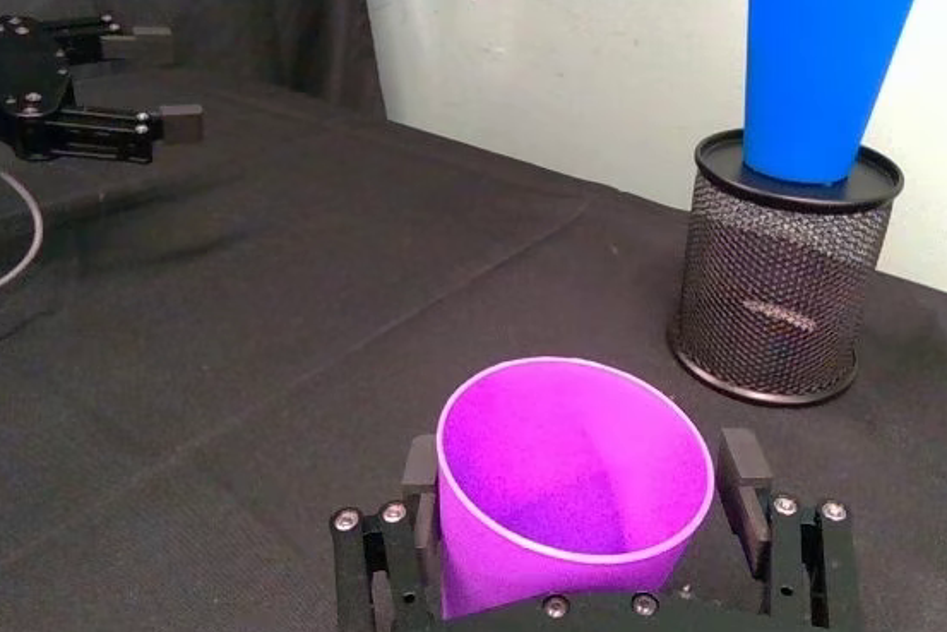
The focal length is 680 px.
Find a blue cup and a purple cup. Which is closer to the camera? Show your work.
Blue cup: pixel (827, 16), depth ≈ 23.7 cm
Purple cup: pixel (576, 476), depth ≈ 16.9 cm
Compare the depths: 16.9 < 23.7
Closer: purple cup
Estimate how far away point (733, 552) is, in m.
0.227
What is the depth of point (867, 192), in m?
0.261
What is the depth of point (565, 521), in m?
0.171
